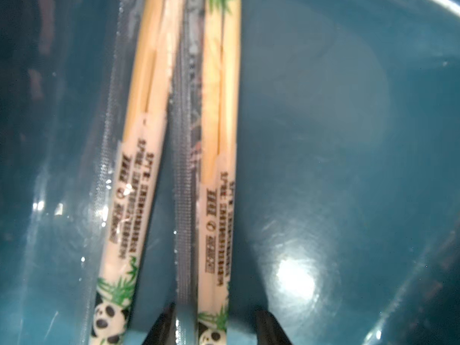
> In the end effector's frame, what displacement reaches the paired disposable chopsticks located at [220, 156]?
Should be 0.2 centimetres right, 6.1 centimetres up and 0.7 centimetres forward.
